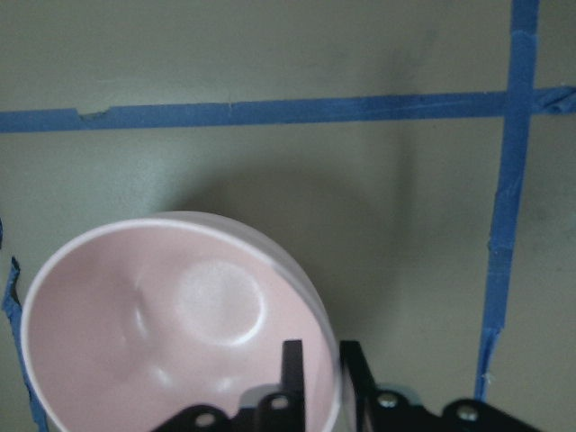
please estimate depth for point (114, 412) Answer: 7.1 in
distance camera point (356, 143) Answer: 7.0 in
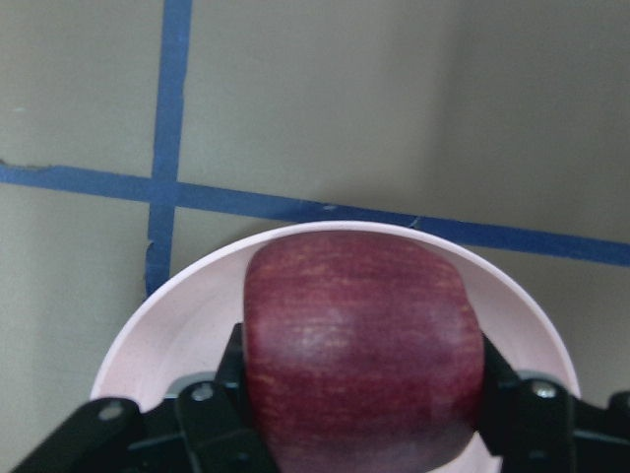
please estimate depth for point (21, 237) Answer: 7.2 in
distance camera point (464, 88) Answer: 6.9 in
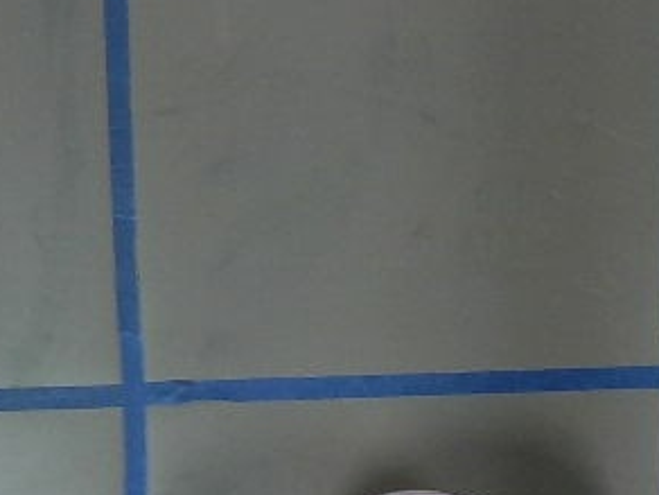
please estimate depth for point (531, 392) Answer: 17.9 in
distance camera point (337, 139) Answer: 17.4 in
